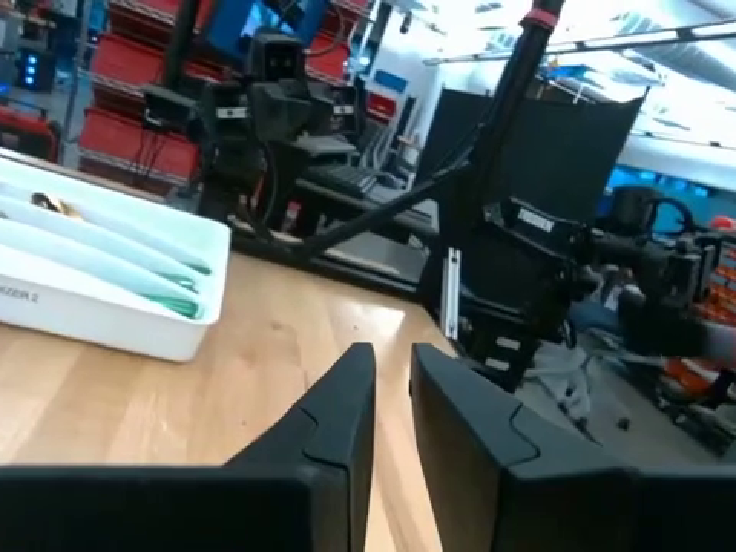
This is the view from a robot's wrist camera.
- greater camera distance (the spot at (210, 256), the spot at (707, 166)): spot at (707, 166)
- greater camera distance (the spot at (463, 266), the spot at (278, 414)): spot at (463, 266)
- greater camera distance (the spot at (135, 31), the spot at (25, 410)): spot at (135, 31)
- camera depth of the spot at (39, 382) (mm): 332
